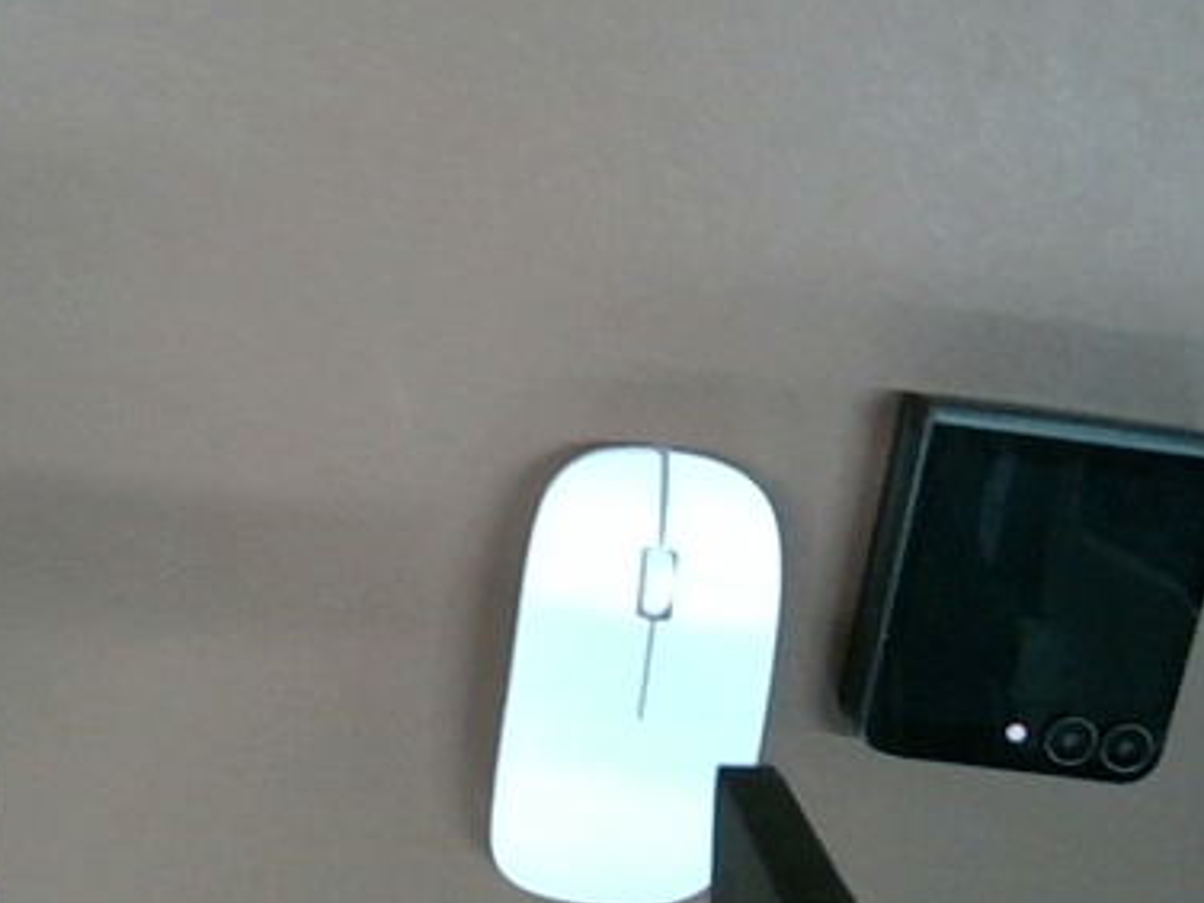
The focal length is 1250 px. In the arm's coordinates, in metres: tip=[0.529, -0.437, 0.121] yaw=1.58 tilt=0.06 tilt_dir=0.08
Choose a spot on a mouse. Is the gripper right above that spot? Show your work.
Mouse: at (638, 674)
Where the gripper would land: (380, 550)
Offset right in the image ~ 0.057 m
Offset up in the image ~ -0.022 m
Image right, in the arm's axes = (cos(yaw), sin(yaw)) = (cos(1.58), sin(1.58)) = (-0.009, 1.000)
Image up, in the arm's axes = (-sin(yaw), cos(yaw)) = (-1.000, -0.009)
Move = offset right * image right + offset up * image up = 0.057 * (-0.009, 1.000) + (-0.022) * (-1.000, -0.009) = (0.021, 0.057) m
New position = tip + move = (0.529, -0.437) + (0.021, 0.057) = (0.550, -0.380) m
Length of the move = sqrt(0.021**2 + 0.057**2) = 0.061 m
Lined up (within 0.02 m)? 0.061 >= 0.02, so no
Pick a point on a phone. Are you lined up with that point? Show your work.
Phone: at (1042, 587)
Where the gripper would land: (380, 550)
Offset right in the image ~ 0.149 m
Offset up in the image ~ -0.007 m
Image right, in the arm's axes = (cos(yaw), sin(yaw)) = (cos(1.58), sin(1.58)) = (-0.009, 1.000)
Image up, in the arm's axes = (-sin(yaw), cos(yaw)) = (-1.000, -0.009)
Move = offset right * image right + offset up * image up = 0.149 * (-0.009, 1.000) + (-0.007) * (-1.000, -0.009) = (0.006, 0.149) m
New position = tip + move = (0.529, -0.437) + (0.006, 0.149) = (0.535, -0.288) m
Length of the move = sqrt(0.006**2 + 0.149**2) = 0.149 m
Lined up (within 0.02 m)? 0.149 >= 0.02, so no
